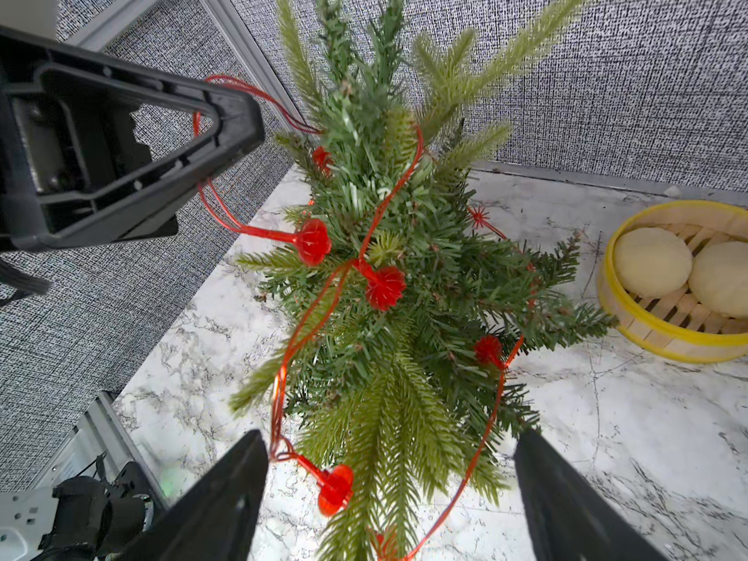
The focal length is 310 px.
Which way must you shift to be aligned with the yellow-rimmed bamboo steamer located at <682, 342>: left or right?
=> The yellow-rimmed bamboo steamer located at <682, 342>? right.
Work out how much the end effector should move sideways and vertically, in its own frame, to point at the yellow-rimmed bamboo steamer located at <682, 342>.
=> It's 0.294 m right and 0.113 m down in the gripper's frame.
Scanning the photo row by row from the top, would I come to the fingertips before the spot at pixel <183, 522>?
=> Yes.
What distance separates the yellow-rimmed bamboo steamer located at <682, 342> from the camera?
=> The depth is 0.317 m.
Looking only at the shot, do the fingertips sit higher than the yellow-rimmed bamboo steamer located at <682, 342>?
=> No.
